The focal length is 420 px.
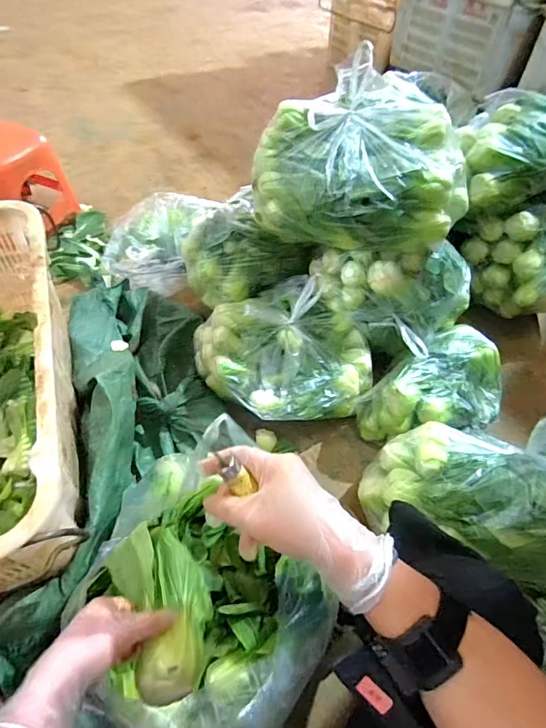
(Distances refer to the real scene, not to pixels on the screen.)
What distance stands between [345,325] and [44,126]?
1528 mm

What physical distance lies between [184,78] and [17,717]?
2606mm

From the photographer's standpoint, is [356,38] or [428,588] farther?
[356,38]

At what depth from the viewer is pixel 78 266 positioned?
3.835ft

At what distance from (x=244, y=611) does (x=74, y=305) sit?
0.807 meters

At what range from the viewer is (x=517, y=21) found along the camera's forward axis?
153.0 cm

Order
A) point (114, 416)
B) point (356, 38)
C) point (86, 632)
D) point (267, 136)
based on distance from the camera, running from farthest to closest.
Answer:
point (356, 38) → point (267, 136) → point (114, 416) → point (86, 632)

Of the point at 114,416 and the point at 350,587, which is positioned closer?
the point at 350,587

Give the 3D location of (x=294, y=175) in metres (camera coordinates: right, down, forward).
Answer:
(0.041, -0.348, 0.770)

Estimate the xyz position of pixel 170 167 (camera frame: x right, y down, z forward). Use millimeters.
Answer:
(-377, -724, 1542)

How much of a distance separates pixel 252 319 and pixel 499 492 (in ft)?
1.836

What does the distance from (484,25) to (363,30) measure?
657mm

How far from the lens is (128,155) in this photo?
1.605 metres

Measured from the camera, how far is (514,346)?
3.680 ft

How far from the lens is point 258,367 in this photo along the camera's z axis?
0.870 meters

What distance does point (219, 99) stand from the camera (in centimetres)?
220.2

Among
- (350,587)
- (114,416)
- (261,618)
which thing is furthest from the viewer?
(114,416)

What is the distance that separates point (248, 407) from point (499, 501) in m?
0.460

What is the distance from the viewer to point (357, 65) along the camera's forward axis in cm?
75.6

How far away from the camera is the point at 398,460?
727mm

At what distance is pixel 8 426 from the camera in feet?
2.412

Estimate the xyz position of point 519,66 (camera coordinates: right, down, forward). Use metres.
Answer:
(0.968, -1.170, 1.644)

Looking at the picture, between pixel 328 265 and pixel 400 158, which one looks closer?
pixel 400 158
